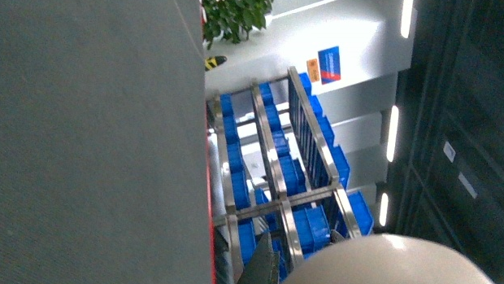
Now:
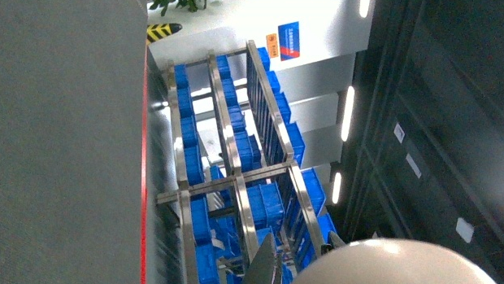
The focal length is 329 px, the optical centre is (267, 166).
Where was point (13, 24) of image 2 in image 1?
[121, 98]
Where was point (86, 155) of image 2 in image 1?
[169, 198]
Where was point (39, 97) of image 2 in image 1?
[138, 154]
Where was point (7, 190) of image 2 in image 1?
[125, 236]
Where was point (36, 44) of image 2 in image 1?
[135, 110]
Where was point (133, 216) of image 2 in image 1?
[204, 249]
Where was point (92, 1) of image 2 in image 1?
[166, 61]
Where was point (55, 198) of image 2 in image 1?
[152, 239]
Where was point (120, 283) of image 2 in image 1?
out of view
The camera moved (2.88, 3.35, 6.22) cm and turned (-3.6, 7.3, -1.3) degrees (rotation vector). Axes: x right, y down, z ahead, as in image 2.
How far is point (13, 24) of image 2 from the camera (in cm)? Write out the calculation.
In image 1: (121, 98)
Lens distortion: small
Corrected for the turn = (121, 98) rotated by (3.6, -7.3, 1.3) degrees = (67, 66)
Parallax in x = 67 - 13 = 54 px
Pixels from centre = 67 - 267 = -200 px
Depth = (focal length * move right - pixels from centre * move ahead) / parallax = (329 * 2.88 - (-200) * 6.22) / 54 = (947.52 - (-1244)) / 54 = 2191.52 / 54 = 40.6 cm
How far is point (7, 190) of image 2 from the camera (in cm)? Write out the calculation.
In image 1: (125, 236)
Lens distortion: small
Corrected for the turn = (125, 236) rotated by (3.6, -7.3, 1.3) degrees = (73, 215)
Parallax in x = 73 - 7 = 66 px
Pixels from centre = 73 - 267 = -194 px
Depth = (focal length * move right - pixels from centre * move ahead) / parallax = (329 * 2.88 - (-194) * 6.22) / 66 = (947.52 - (-1206.68)) / 66 = 2154.2 / 66 = 32.6 cm
